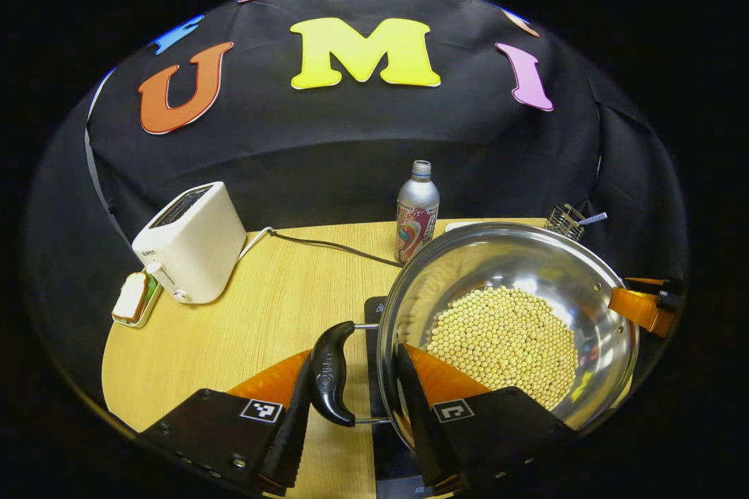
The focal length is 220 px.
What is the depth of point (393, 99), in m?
0.37
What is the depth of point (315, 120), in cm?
39.1
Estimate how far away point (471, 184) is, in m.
0.52
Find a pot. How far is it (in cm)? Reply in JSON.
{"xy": [495, 254], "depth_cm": 20.1}
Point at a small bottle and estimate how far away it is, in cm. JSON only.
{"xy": [417, 197], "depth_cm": 27.3}
